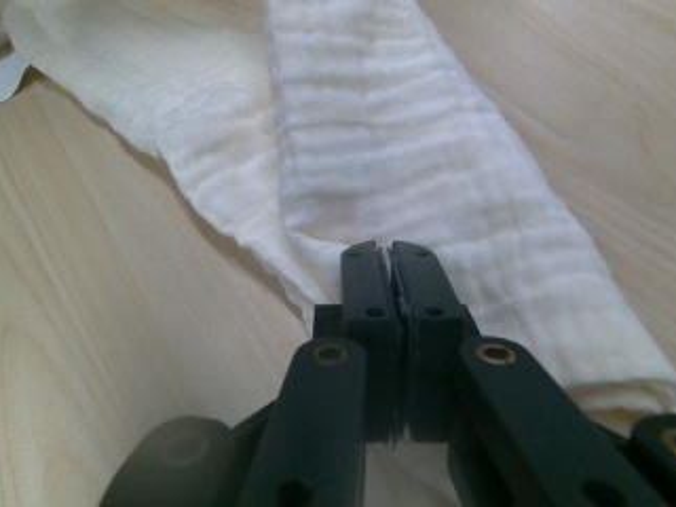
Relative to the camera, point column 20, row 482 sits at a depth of 4.4 in.
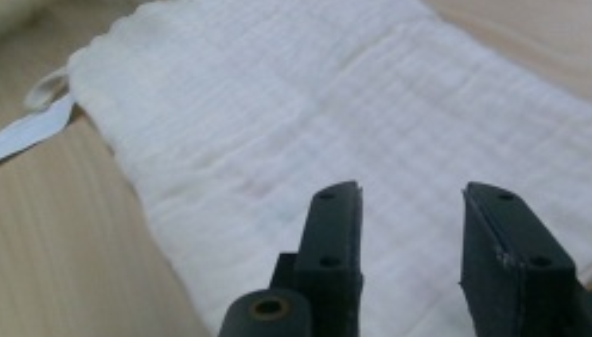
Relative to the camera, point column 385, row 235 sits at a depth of 6.4 in.
